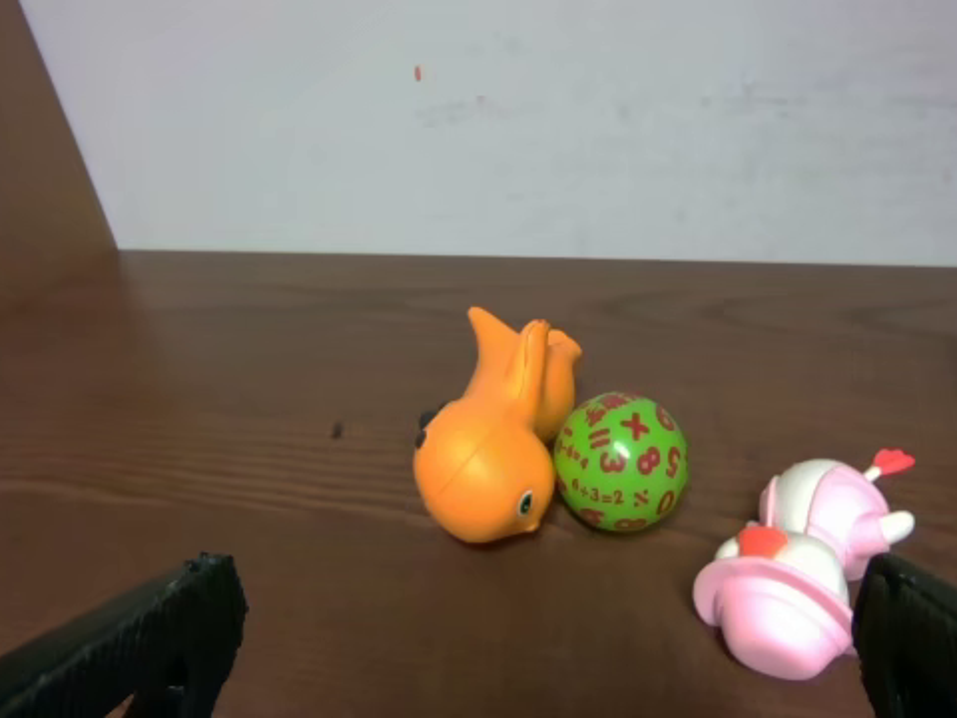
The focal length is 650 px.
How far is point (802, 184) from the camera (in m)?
0.57
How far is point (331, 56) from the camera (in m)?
0.57
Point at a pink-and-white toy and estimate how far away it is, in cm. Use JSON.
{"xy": [768, 591], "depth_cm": 24.5}
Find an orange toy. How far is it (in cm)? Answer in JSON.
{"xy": [481, 461], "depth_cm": 29.5}
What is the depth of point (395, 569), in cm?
31.3
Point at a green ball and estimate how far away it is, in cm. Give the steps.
Position in the image: (619, 441)
Opposite edges: (621, 393), (621, 531)
Apparent size = 531 - 393 = 138 px
Physical size ≈ 6.5 cm
Distance from the camera = focal length · physical size / apparent size = 650 · 6.5 / 138 = 30.6 cm
